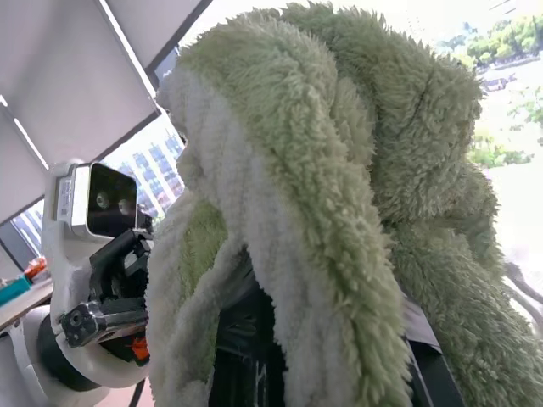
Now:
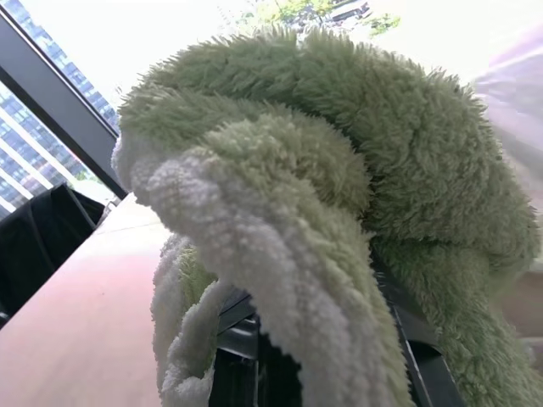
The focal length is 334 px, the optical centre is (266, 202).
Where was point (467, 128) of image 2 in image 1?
moved
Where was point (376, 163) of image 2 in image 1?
moved
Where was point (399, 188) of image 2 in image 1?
moved
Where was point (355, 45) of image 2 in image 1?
moved
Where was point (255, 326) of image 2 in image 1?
on the gripper
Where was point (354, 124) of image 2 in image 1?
moved
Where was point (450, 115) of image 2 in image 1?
moved
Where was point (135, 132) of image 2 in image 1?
moved
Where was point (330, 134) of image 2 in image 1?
moved
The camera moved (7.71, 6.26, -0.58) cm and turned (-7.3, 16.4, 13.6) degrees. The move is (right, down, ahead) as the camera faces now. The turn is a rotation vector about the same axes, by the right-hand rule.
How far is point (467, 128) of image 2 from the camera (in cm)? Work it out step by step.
In image 1: it moved, so can't triangulate
Depth ≈ 6.8 cm
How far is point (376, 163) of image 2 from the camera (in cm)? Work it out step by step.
In image 1: it moved, so can't triangulate
Depth ≈ 7.0 cm
